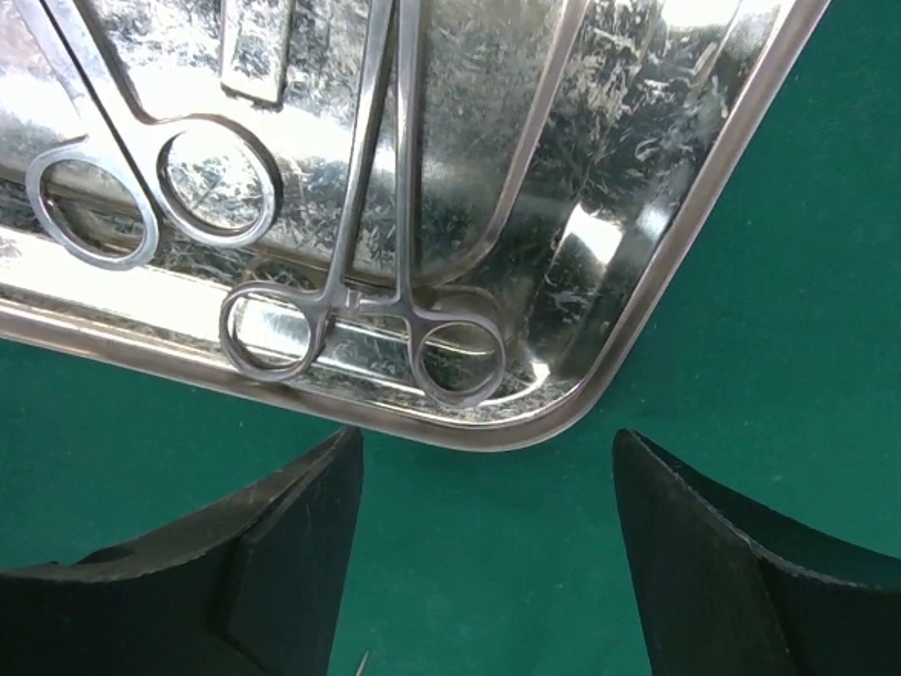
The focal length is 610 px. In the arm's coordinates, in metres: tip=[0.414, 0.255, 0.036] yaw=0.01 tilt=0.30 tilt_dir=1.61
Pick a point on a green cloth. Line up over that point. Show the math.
Green cloth: pixel (797, 364)
Going straight down, the gripper lands at: (487, 396)
Error right in the picture: about 0.082 m
Error up in the picture: about 0.011 m
Picture right, in the arm's axes = (cos(yaw), sin(yaw)) = (cos(0.01), sin(0.01)) = (1.000, 0.010)
Picture up, in the arm's axes = (-sin(yaw), cos(yaw)) = (-0.010, 1.000)
Move = error right * picture right + error up * picture up = 0.082 * (1.000, 0.010) + 0.011 * (-0.010, 1.000) = (0.082, 0.012) m
Goal = tip + move = (0.414, 0.255) + (0.082, 0.012) = (0.496, 0.267) m
Length of the move = sqrt(0.082^2 + 0.012^2) = 0.083 m
Already lined up (within 0.02 m)? 0.083 >= 0.02, so no
